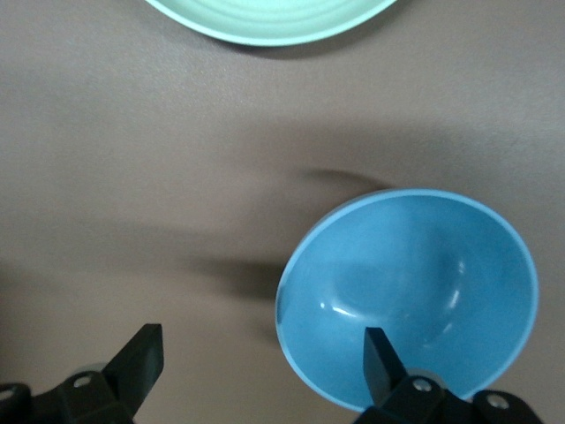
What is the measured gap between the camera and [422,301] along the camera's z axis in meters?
0.228

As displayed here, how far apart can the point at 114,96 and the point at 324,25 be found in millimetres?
128

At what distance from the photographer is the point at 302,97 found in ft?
0.655

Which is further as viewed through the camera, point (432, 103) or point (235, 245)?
point (235, 245)

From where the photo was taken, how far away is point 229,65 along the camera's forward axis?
195 millimetres

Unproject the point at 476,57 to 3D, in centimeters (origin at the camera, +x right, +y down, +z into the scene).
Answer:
(10.8, -8.9, 19.1)

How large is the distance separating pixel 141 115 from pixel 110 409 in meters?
0.167

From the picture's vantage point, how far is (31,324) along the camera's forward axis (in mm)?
251

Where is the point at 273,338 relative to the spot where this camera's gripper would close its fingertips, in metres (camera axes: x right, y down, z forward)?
(0.002, 0.027, 0.085)

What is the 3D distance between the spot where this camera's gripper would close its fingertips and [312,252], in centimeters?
7.1

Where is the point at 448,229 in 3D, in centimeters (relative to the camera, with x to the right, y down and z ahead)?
(9.7, 0.8, 20.4)

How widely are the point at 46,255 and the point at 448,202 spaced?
0.261 m

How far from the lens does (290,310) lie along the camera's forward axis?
205 millimetres

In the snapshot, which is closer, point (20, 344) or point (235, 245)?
point (235, 245)

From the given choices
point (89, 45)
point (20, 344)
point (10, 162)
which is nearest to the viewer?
point (89, 45)

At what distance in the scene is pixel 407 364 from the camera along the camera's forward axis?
0.221 metres

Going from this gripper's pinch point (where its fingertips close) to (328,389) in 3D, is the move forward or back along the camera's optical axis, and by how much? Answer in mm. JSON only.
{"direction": "forward", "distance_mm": 36}

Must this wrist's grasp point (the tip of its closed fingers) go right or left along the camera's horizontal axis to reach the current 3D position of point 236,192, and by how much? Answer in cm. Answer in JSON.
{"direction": "left", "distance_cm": 2.1}

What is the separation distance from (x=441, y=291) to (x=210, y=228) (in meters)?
0.157

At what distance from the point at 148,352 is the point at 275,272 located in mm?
110

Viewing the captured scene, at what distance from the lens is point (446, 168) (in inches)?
8.26

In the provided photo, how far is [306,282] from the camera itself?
8.65 inches

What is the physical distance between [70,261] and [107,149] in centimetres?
8.6

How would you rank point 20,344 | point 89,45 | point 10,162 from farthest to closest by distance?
point 20,344 > point 10,162 > point 89,45

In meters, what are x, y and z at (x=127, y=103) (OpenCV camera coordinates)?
(-0.094, -0.067, 0.203)

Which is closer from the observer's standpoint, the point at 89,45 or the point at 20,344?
the point at 89,45

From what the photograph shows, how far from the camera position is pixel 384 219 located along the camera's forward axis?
0.212 metres
